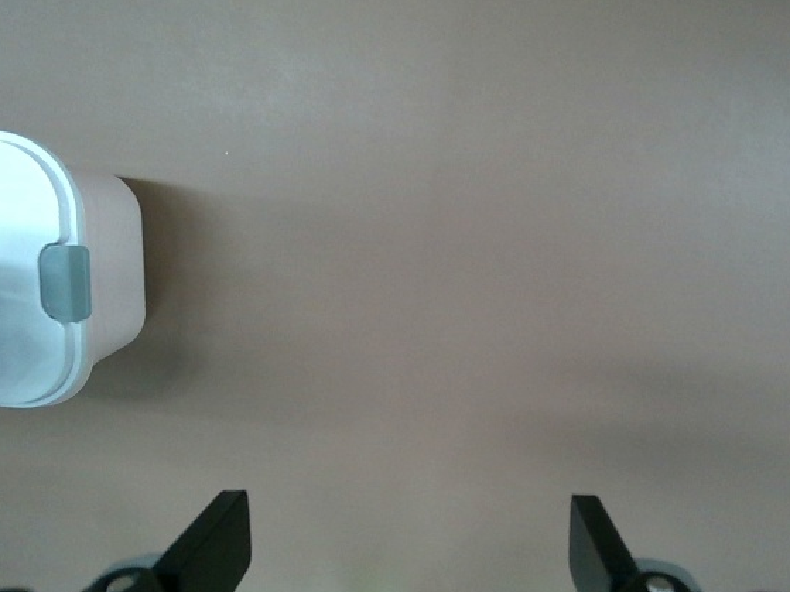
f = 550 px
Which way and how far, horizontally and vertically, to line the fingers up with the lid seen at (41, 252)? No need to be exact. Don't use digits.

Left thirty-three centimetres / up seven centimetres

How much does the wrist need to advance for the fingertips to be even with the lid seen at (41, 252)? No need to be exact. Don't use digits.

Thirty centimetres

